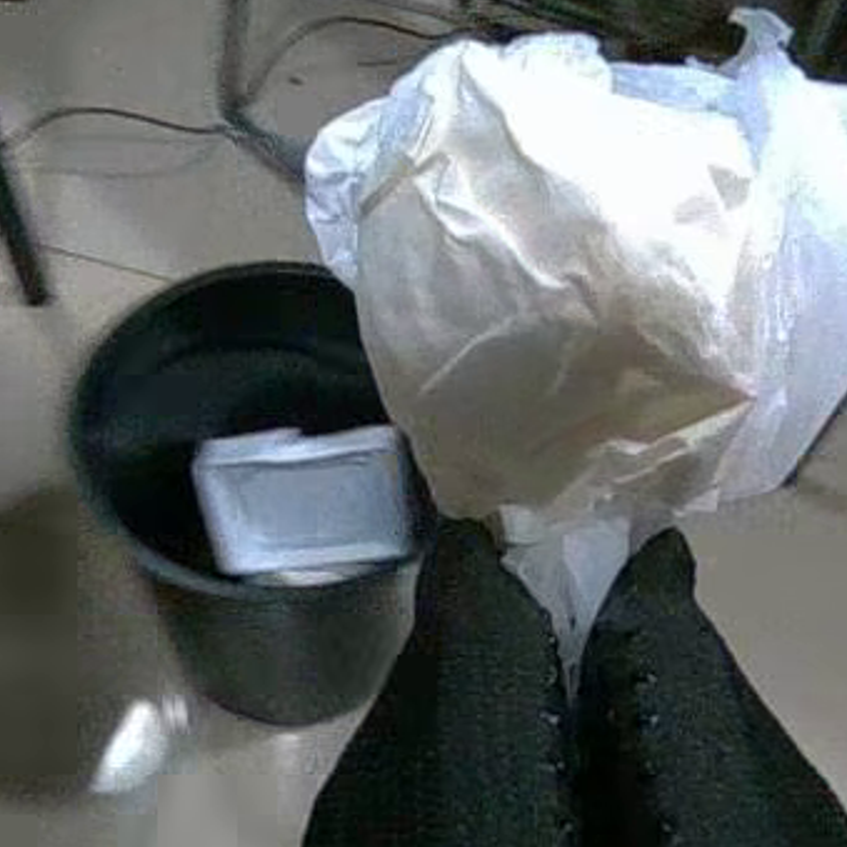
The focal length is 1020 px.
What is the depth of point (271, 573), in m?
0.763
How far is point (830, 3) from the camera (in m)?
0.908
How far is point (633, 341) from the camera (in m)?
0.077
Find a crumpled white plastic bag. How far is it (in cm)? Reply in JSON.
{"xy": [603, 298], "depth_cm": 7.5}
